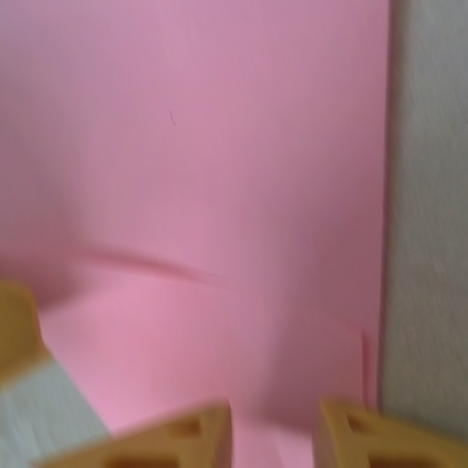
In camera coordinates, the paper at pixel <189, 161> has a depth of 98 mm.
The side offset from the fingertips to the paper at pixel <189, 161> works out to 18 mm left.
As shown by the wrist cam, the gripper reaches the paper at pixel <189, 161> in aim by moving up.
